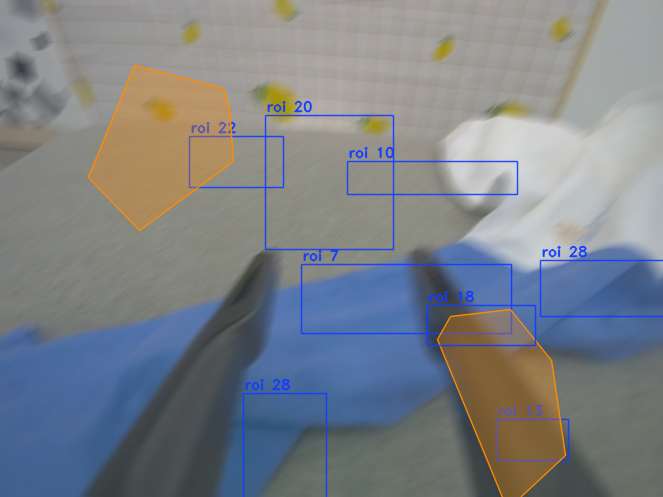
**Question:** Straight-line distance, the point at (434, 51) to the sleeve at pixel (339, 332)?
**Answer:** It's about 78.3 centimeters.

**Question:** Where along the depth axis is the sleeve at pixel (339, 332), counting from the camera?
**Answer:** Around 16.8 centimeters.

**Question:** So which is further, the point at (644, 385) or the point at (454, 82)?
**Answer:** The point at (454, 82), I'd say.

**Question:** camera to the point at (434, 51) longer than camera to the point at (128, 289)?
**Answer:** yes

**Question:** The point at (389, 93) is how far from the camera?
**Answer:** That's 81.3 centimeters.

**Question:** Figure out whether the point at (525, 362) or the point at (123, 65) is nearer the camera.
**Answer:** The point at (525, 362) is closest.

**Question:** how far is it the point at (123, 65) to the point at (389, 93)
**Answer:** Straight line: 69.1 centimeters.

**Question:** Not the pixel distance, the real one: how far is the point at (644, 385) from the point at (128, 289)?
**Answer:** The distance is about 28.1 centimeters.

